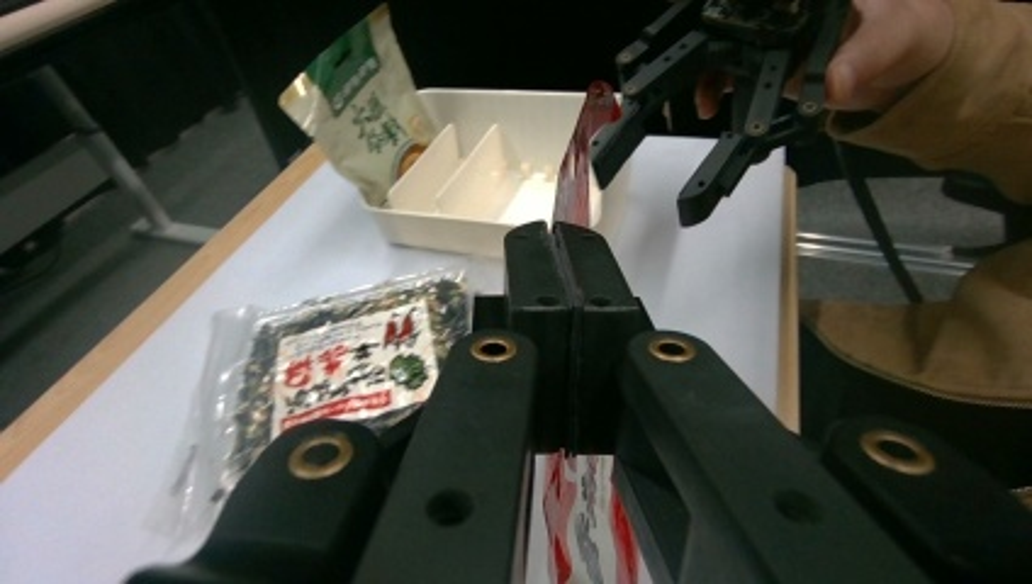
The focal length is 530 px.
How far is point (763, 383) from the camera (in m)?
0.350
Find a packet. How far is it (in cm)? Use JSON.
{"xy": [349, 100], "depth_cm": 44.0}
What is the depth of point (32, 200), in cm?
147.8
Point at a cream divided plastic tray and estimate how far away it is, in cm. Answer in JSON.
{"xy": [475, 188], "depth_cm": 49.0}
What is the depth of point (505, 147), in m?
0.526
